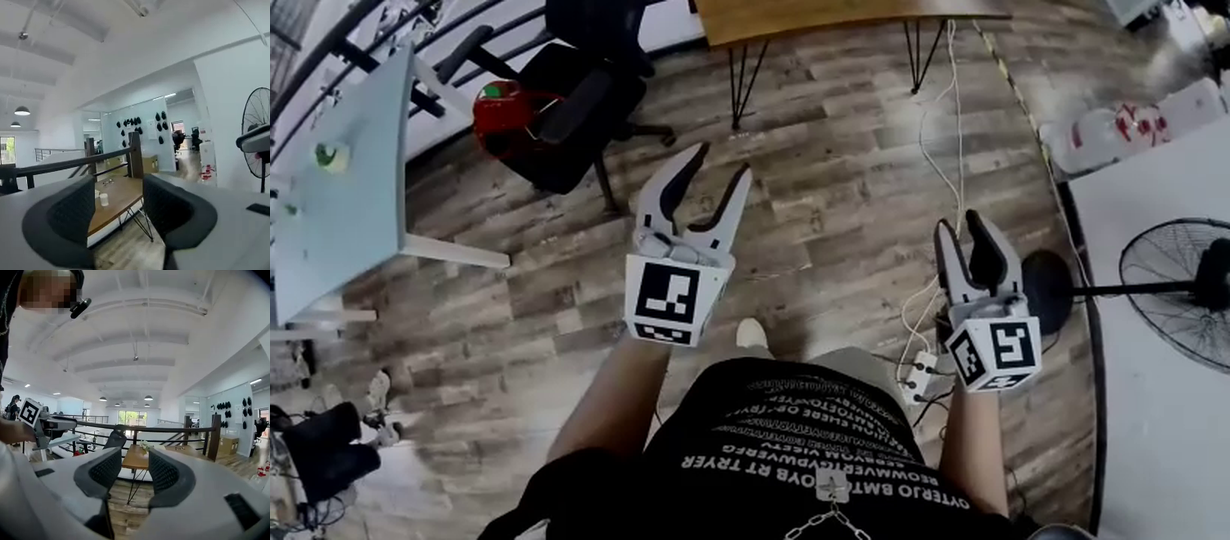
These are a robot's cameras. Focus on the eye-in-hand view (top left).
distant one of the container seen at (103,199), the spot at pixel (142,57):
The spot at pixel (142,57).
range to the spot at pixel (191,147):
6.5 m.
nearer of the spot at pixel (17,100) and the spot at pixel (43,178):
The spot at pixel (43,178).
the spot at pixel (86,36) depth estimate:
2.3 m.
the spot at pixel (33,62) z distance from camera:
2.6 m.
camera-to-spot at pixel (127,114) distance:
4.5 m.
the container seen at (103,199) distance from the spot at pixel (17,100):
6.5 m.
